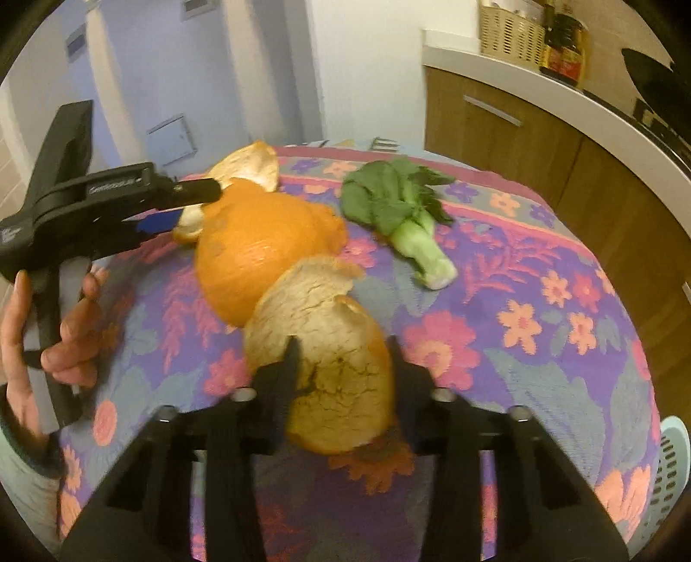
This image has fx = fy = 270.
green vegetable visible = yes
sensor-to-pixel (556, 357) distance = 4.3 inches
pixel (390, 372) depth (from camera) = 3.8 inches
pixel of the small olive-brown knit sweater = not visible
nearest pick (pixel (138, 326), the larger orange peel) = the larger orange peel
